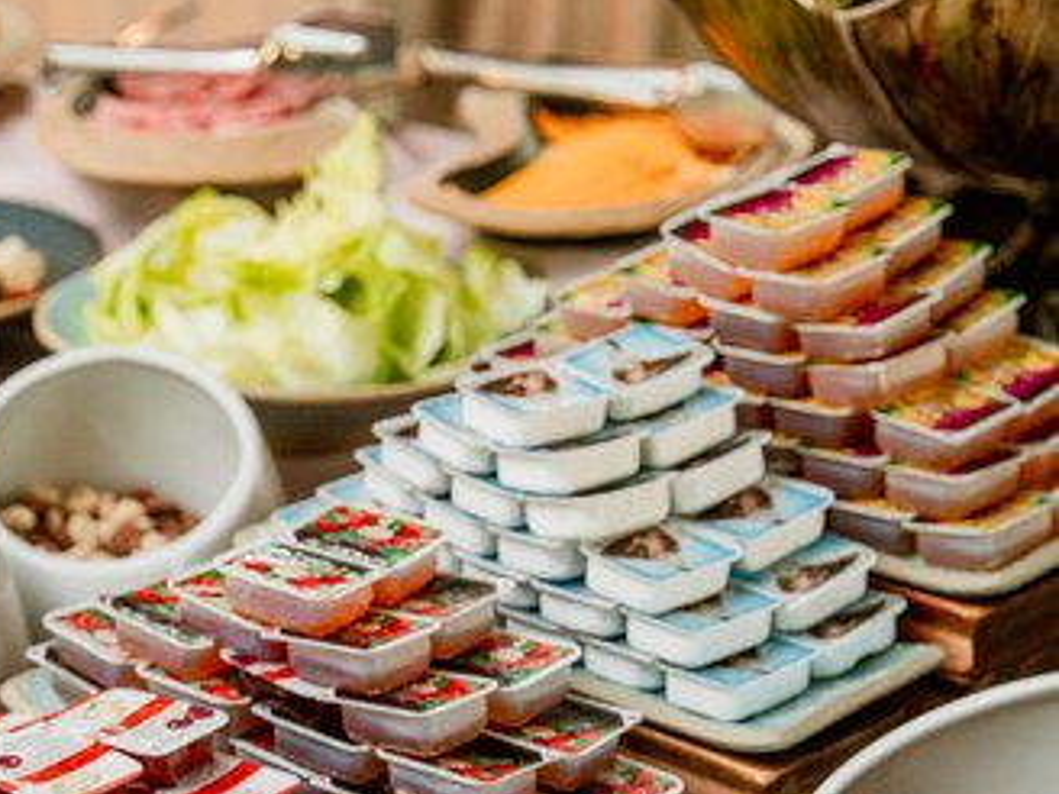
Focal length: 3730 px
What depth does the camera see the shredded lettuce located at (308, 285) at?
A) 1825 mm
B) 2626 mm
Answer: A
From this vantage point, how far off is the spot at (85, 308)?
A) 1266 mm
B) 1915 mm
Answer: B
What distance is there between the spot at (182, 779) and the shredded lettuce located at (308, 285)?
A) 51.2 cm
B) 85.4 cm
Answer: A
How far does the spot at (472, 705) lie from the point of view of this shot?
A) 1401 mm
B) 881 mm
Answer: A
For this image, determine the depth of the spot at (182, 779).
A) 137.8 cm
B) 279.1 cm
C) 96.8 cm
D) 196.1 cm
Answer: A
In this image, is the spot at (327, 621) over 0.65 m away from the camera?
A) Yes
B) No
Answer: A
